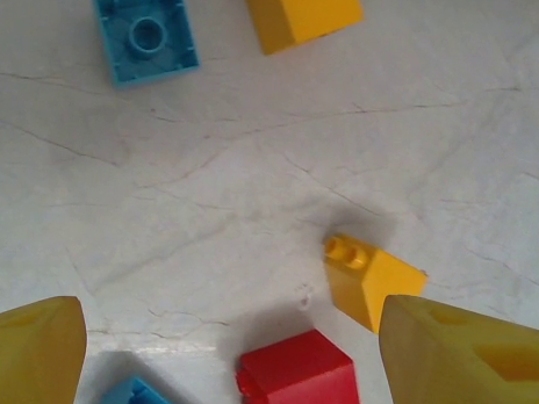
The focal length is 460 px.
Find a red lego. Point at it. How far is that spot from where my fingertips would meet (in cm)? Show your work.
Where the fingertips would meet: pixel (231, 321), depth ≈ 9.3 cm
Red lego: pixel (299, 381), depth ≈ 17.5 cm
Forward = object depth − fingertip depth = 17.5 − 9.3 = 8.2 cm
Right of the fingertips ≈ 2.7 cm
Down from the fingertips ≈ 5.5 cm
Distance = √(forward² + right² + down²) = √(8.2² + 2.7² + 5.5²) = 10.2 cm
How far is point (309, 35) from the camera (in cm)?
17.0
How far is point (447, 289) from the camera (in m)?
0.233
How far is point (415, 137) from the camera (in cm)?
22.3
